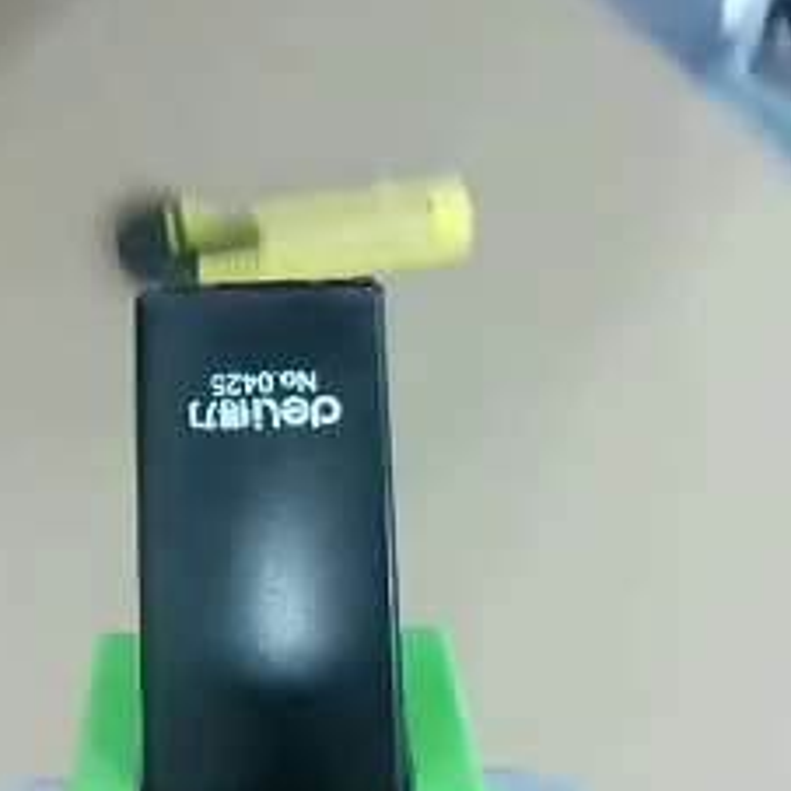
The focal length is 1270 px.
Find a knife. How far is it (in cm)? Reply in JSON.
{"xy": [295, 229], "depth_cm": 49.6}
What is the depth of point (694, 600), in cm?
51.4
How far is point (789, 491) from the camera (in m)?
0.537
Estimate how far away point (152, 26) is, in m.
0.505
